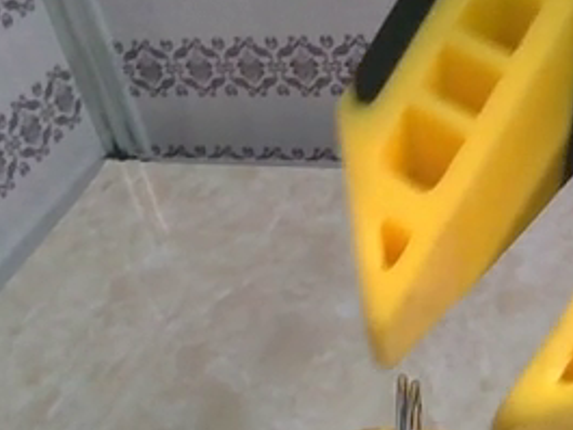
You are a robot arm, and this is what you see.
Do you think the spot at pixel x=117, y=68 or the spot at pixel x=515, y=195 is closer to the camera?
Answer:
The spot at pixel x=515, y=195.
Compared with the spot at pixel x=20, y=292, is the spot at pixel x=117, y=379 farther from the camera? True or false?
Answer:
False.
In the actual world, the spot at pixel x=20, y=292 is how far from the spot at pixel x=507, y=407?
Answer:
73.3 centimeters.
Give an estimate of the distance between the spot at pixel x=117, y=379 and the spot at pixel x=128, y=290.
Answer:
10.3 centimeters.
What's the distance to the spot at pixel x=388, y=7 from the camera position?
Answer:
78.7 centimeters.
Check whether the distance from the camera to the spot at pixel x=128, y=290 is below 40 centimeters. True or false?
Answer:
False.
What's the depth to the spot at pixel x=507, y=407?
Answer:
11.0 centimeters.
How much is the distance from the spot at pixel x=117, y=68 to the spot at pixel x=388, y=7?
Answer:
32.2 centimeters.
